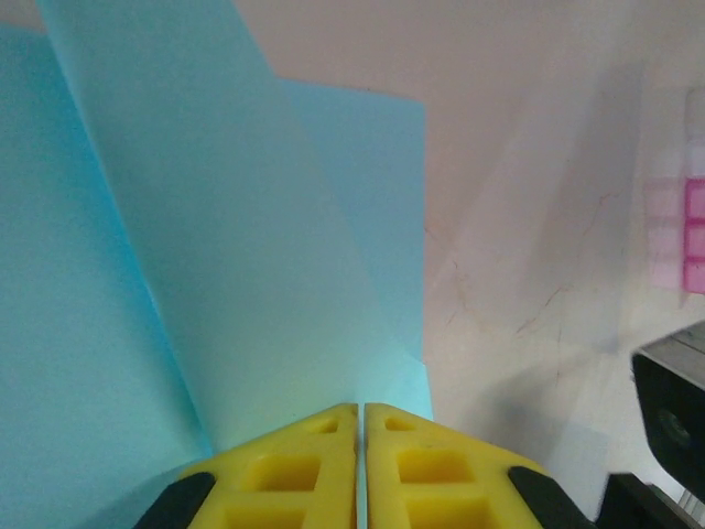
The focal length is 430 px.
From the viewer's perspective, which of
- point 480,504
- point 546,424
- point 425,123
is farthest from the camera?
point 546,424

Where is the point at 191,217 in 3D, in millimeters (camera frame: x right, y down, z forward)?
(-26, -7, 68)

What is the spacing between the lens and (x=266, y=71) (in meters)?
0.074

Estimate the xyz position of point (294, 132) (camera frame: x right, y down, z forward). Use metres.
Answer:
(-0.011, -0.024, 0.079)

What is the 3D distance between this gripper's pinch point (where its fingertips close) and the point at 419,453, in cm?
2.5

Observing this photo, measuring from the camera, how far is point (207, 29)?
0.067m

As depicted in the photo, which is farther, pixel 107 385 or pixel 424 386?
pixel 424 386

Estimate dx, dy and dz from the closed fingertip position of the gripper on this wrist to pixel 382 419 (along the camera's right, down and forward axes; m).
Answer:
(0.004, -0.006, -0.012)

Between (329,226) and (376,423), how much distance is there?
0.126 ft

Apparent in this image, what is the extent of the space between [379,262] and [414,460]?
0.139 ft

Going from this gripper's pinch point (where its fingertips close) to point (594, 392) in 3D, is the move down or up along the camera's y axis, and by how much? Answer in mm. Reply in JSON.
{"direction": "down", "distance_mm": 27}

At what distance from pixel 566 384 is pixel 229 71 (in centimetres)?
17.7

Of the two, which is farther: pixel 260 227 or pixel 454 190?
pixel 454 190

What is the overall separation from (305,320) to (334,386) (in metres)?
0.017

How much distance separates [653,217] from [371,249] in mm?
224

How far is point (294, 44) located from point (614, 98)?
166 millimetres

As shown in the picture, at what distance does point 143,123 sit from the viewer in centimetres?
6.2

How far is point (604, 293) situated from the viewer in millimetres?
200

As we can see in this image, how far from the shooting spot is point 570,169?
0.161 m

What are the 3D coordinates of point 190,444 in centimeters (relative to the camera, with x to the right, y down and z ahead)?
(-2.7, 3.0, 7.2)

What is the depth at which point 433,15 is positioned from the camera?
0.332 ft

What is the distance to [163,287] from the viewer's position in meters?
0.066

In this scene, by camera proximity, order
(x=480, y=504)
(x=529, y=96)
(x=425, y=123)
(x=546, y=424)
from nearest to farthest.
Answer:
(x=480, y=504) → (x=425, y=123) → (x=529, y=96) → (x=546, y=424)

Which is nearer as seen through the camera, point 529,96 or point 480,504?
point 480,504

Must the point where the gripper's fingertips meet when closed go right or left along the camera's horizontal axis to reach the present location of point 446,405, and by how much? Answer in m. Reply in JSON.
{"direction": "right", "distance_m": 0.025}

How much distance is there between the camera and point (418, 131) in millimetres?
102

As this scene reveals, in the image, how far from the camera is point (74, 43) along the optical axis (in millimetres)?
56
